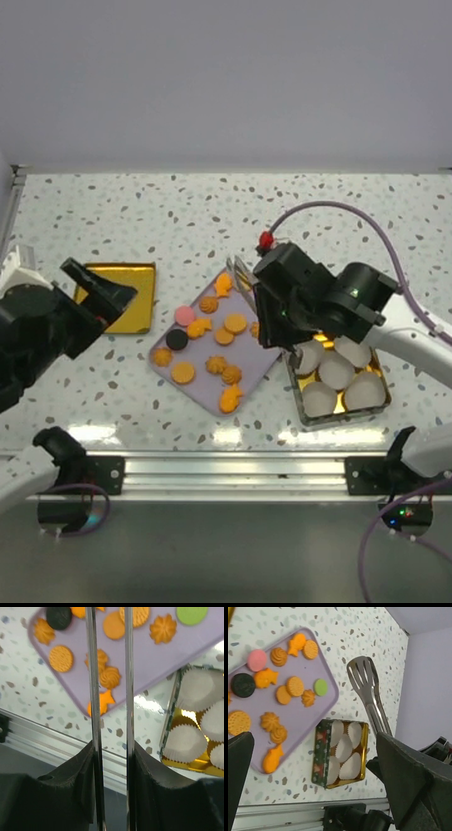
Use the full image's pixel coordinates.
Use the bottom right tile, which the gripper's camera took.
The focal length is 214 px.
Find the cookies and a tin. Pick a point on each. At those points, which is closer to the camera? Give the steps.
Cookies: pixel (294, 685), depth ≈ 48.0 cm
Tin: pixel (320, 752), depth ≈ 53.1 cm
Comparison: 48.0 < 53.1
Closer to the camera: cookies
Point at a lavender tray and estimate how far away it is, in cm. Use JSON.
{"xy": [310, 717], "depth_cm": 53.6}
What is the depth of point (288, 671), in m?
0.486
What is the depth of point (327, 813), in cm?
57.4
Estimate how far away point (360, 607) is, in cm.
69.4
